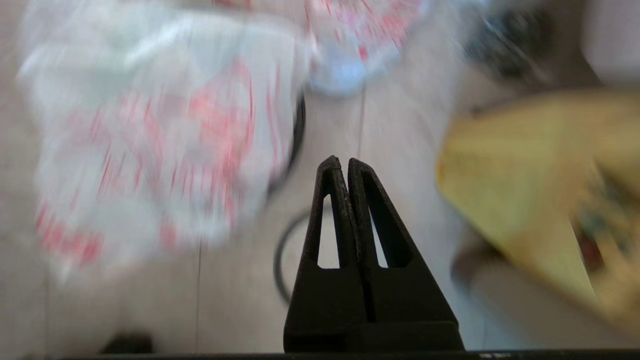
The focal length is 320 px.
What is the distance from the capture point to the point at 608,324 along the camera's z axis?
362 mm

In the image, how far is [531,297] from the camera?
46.1 cm

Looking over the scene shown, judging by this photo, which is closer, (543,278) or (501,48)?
(543,278)

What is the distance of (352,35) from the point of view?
0.480m

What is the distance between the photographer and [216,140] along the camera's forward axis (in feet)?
1.073

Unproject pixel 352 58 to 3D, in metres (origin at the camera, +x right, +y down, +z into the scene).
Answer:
(0.051, -0.186, 0.491)

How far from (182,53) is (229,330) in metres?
0.558

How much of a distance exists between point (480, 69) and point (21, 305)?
3.366 feet

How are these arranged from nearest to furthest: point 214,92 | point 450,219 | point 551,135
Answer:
point 214,92, point 551,135, point 450,219

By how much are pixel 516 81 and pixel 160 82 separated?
586 millimetres

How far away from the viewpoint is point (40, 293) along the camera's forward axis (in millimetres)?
650

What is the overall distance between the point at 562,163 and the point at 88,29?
0.538 metres

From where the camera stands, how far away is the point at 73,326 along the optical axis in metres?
0.658

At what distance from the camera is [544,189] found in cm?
41.7

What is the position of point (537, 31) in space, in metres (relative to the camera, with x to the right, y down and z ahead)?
(0.349, -0.238, 0.504)

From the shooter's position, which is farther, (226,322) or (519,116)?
(226,322)

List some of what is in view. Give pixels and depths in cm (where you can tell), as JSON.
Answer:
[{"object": "new bag", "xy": [150, 135], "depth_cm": 32.7}, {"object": "hoop", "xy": [279, 255]}]

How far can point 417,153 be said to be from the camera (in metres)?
0.626
